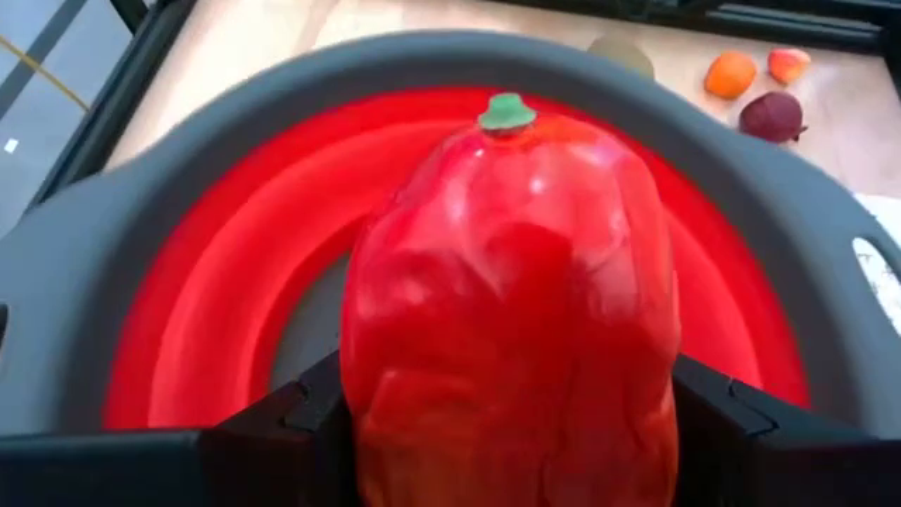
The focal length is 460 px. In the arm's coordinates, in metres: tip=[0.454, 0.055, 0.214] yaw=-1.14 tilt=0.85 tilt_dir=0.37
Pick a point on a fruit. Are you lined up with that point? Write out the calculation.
Fruit: at (514, 310)
Where the gripper would land if it went straight down: (496, 337)
Error right in the image ≈ -0.005 m (as if seen from straight overhead; perspective puts the point's pixel right of the landing spot)
Error up in the image ≈ -0.011 m (as if seen from straight overhead; perspective puts the point's pixel above the landing spot)
Image right, in the arm's axes = (cos(yaw), sin(yaw)) = (cos(-1.14), sin(-1.14)) = (0.418, -0.909)
Image up, in the arm's axes = (-sin(yaw), cos(yaw)) = (0.909, 0.418)
Move = error right · image right + error up · image up = -0.005 · (0.418, -0.909) + (-0.011) · (0.909, 0.418) = (-0.012, 0.000) m
Target = tip + move = (0.454, 0.055) + (-0.012, 0.000) = (0.442, 0.055) m
Length of the move = √((-0.012)² + 0.000²) = 0.012 m
Lined up (within 0.02 m)? 0.012 < 0.02, so yes
